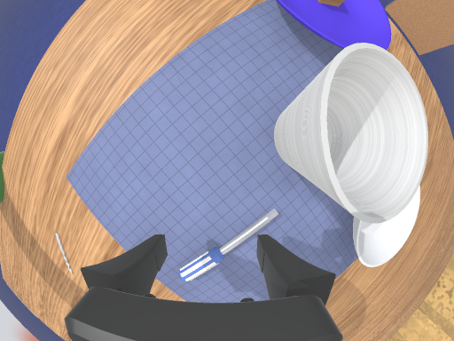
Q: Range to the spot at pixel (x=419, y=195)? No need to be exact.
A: 14 cm
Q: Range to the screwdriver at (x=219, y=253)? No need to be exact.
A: 16 cm
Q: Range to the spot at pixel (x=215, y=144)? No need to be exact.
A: 16 cm
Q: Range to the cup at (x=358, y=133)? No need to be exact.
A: 13 cm
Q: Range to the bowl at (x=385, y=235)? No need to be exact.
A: 17 cm
